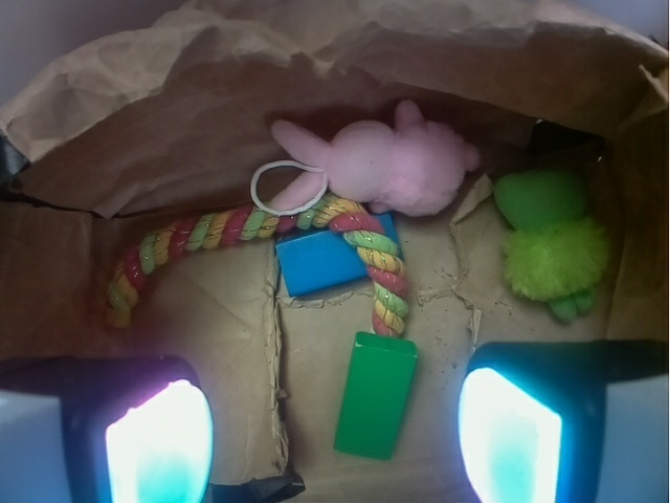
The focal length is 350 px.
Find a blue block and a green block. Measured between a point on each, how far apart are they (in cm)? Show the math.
Blue block: pixel (317, 261), depth ≈ 17.4 cm
Green block: pixel (382, 366), depth ≈ 16.5 cm
Offset in the image plane ≈ 5.9 cm
Depth offset = 17.4 - 16.5 = 0.9 cm
Total distance = √(offset in the image plane² + depth offset²) = √(5.9² + 0.9²) = 6.0 cm
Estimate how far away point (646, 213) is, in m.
0.130
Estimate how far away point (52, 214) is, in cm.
15.1
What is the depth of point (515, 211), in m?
0.152
